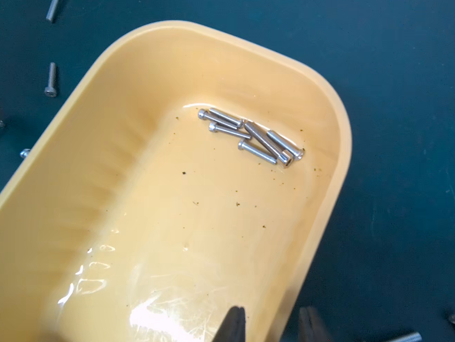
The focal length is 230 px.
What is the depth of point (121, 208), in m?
0.190
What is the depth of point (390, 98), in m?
0.202
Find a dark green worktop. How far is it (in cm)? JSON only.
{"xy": [431, 93], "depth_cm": 20.0}
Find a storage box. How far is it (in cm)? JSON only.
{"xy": [89, 158], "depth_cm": 15.9}
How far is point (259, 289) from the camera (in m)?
0.169
